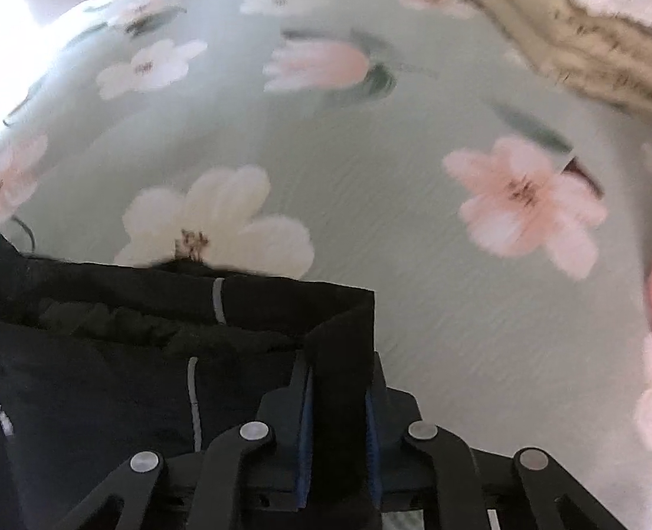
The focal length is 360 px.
Find the floral bedspread. Give the pixel, then the depth in millimeters. If it isn't there, say "null". (371, 182), 365 mm
